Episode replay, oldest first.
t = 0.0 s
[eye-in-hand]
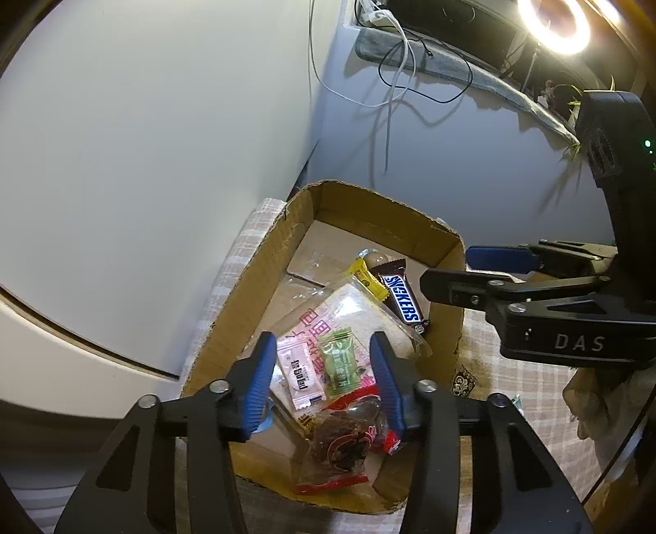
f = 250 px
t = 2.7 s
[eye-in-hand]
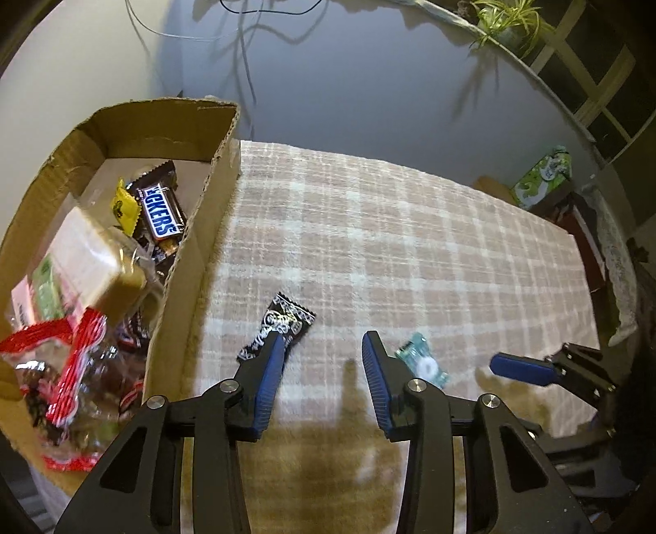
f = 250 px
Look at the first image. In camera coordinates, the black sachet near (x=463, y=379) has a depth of 0.212 m.
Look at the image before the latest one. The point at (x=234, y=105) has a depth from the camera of 0.174 m.
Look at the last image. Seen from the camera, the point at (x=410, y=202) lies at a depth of 0.221 m.
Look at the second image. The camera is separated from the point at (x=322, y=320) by 0.161 m.
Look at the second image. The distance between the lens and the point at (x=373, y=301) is 0.174 m.
